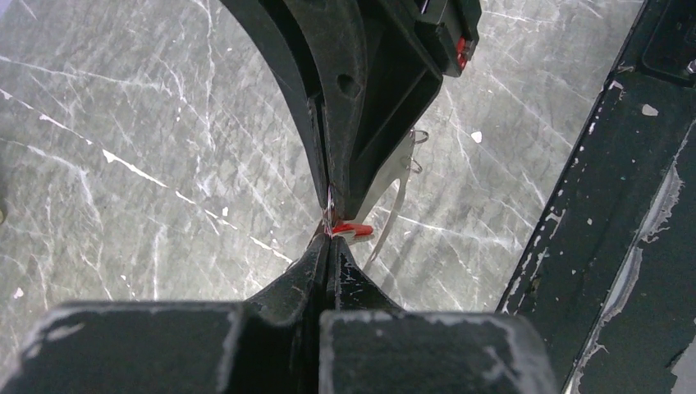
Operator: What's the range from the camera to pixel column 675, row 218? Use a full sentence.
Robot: The estimated depth of pixel column 675, row 218 from the camera is 10.1 inches.
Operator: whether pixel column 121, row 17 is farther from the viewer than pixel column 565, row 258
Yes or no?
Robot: yes
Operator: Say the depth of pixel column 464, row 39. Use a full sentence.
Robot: The image puts pixel column 464, row 39 at a depth of 5.5 inches.
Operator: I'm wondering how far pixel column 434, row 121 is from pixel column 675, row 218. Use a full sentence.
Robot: The actual distance between pixel column 675, row 218 and pixel column 434, row 121 is close to 7.6 inches.
